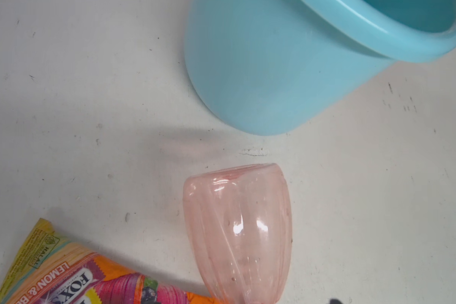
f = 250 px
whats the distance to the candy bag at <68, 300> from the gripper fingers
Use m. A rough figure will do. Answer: 0.14 metres away.
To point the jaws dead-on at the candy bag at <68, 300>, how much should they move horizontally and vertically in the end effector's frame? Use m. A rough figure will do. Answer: Go 0.11 metres to the left and 0.07 metres down.
